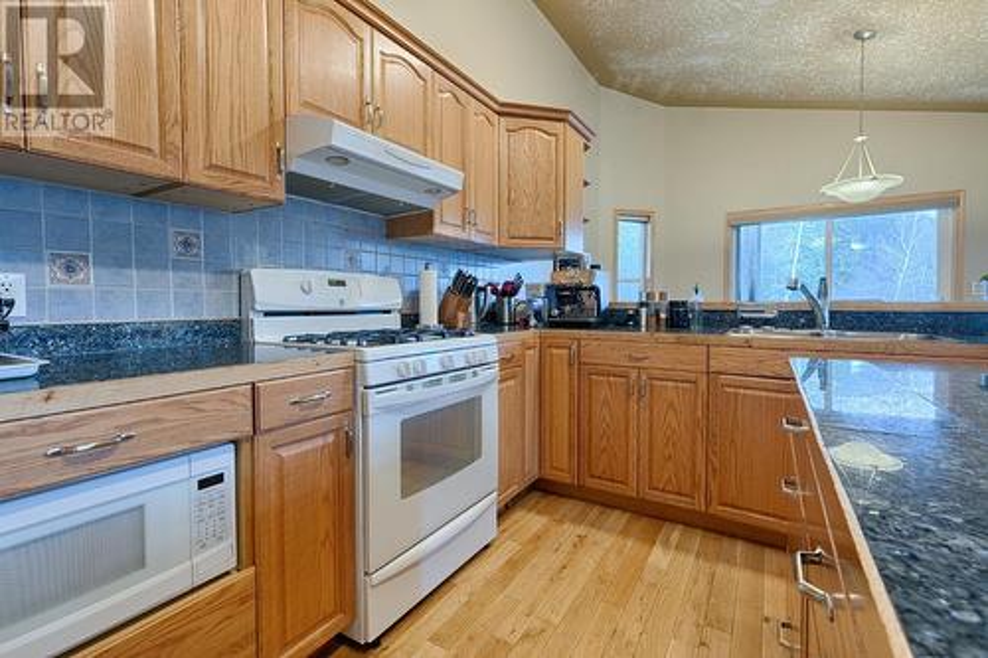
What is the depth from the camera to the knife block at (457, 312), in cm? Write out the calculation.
Opposite edges: (455, 291), (455, 330)
Physical size across the view ~ 19.5 cm
Size in pixels = 330 - 291 = 39 px
Focal length ~ 500 px
Depth = focal length * physical size / size in pixels = 500 * 19.5 / 39 = 250.0 cm
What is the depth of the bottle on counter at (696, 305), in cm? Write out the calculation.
Opposite edges: (696, 283), (696, 332)
Physical size across the view ~ 27.2 cm
Size in pixels = 332 - 283 = 49 px
Depth = focal length * physical size / size in pixels = 500 * 27.2 / 49 = 277.6 cm
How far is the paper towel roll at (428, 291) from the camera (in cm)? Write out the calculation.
Opposite edges: (428, 263), (428, 327)
Physical size across the view ~ 30.3 cm
Size in pixels = 327 - 263 = 64 px
Depth = focal length * physical size / size in pixels = 500 * 30.3 / 64 = 236.7 cm
